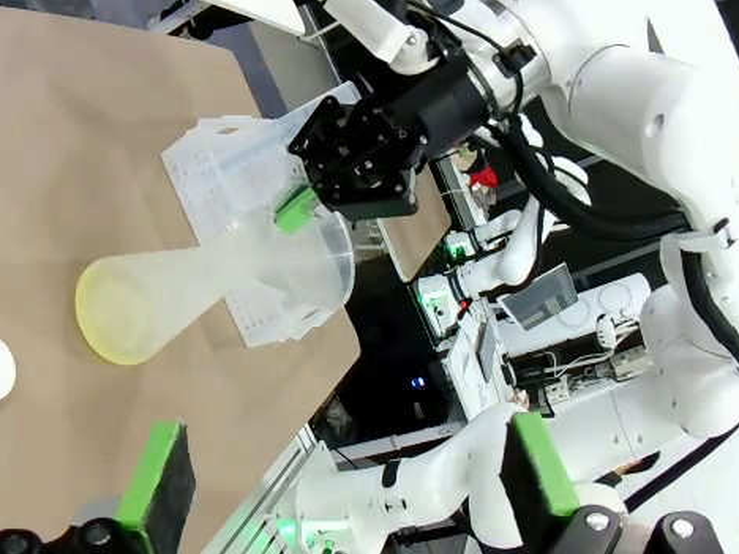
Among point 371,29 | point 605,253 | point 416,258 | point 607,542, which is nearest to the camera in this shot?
point 607,542

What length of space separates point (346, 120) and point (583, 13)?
201 millimetres

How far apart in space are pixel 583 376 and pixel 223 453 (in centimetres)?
463.2

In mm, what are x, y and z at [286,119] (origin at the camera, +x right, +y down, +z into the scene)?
(-97, -185, 650)

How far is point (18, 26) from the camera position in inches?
19.03

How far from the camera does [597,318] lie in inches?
113.23

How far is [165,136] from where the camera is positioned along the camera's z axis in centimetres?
68.5

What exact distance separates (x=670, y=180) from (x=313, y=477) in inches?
29.25

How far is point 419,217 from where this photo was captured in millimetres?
2255

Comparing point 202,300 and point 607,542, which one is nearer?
point 607,542

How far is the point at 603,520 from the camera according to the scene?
0.327 ft

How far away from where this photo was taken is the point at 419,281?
1960 mm

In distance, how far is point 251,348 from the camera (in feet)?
2.33

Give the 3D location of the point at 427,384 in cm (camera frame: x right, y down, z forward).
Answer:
(28.2, 52.3, 275.0)

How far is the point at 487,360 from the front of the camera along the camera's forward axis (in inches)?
92.43

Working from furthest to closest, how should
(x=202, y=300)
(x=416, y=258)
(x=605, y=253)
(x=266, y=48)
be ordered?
1. (x=605, y=253)
2. (x=266, y=48)
3. (x=416, y=258)
4. (x=202, y=300)

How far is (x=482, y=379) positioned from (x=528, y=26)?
1.92m

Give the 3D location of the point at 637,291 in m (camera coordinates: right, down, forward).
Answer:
(1.683, 0.090, 3.336)

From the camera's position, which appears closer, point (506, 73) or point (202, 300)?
point (506, 73)

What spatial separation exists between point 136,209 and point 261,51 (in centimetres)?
329.3

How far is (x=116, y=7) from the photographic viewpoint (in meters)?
2.10

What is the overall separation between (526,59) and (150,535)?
0.37 m

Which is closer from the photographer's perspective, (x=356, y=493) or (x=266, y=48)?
(x=356, y=493)
